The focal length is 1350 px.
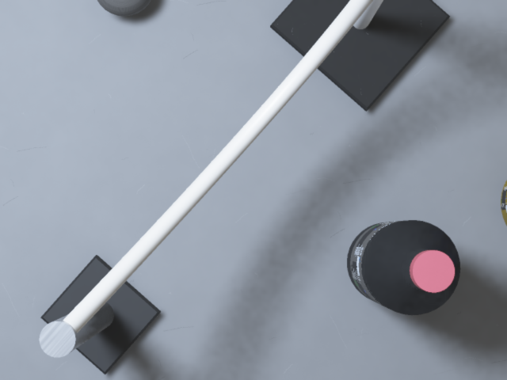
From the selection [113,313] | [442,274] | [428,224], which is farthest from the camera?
[113,313]

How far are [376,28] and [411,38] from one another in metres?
0.034

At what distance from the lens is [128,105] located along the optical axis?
126.2 centimetres

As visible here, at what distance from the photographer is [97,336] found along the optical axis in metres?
1.240

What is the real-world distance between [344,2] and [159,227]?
1.129 ft

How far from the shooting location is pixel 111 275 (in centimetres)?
99.3

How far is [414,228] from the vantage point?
105.9cm

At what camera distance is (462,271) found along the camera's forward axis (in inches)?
49.61

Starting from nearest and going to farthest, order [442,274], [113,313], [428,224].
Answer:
[442,274] → [428,224] → [113,313]

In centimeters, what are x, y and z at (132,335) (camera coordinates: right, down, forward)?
(-11.1, 13.4, 124.0)

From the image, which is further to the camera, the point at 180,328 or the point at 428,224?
the point at 180,328

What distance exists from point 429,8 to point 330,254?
9.73 inches

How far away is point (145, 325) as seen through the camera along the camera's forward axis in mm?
1240

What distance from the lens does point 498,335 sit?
4.129 ft

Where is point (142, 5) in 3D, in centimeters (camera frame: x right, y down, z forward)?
(-10.1, -16.8, 123.0)

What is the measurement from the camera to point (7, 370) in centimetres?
125.3

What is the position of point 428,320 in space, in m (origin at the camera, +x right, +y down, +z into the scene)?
(0.164, 0.122, 1.258)

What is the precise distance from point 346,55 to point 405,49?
5.6cm

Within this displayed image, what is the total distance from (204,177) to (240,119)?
22.7 centimetres

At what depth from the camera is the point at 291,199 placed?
1.261 metres

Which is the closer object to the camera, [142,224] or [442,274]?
[442,274]

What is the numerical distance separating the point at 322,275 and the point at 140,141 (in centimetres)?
21.1
